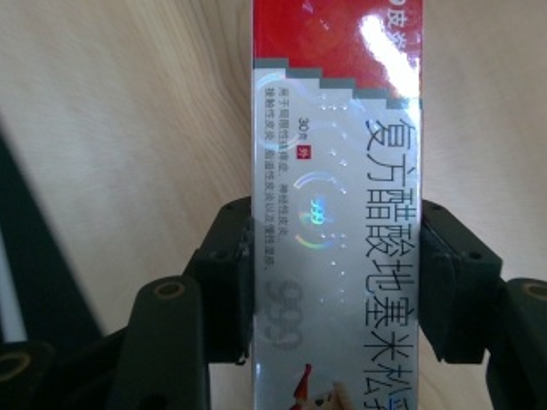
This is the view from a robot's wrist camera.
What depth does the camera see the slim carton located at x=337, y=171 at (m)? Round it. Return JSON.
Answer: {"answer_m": 0.08}
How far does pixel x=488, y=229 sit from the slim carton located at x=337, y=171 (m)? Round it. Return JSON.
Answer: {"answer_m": 0.07}
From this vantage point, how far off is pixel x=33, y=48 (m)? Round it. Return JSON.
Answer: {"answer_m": 0.13}
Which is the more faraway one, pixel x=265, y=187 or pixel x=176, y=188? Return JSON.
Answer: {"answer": "pixel x=176, y=188"}
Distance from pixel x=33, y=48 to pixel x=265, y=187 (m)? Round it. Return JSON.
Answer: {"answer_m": 0.11}
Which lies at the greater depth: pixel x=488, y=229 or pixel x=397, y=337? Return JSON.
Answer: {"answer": "pixel x=488, y=229"}
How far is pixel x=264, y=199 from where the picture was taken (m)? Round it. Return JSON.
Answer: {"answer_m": 0.08}
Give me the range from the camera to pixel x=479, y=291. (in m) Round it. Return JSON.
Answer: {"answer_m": 0.07}
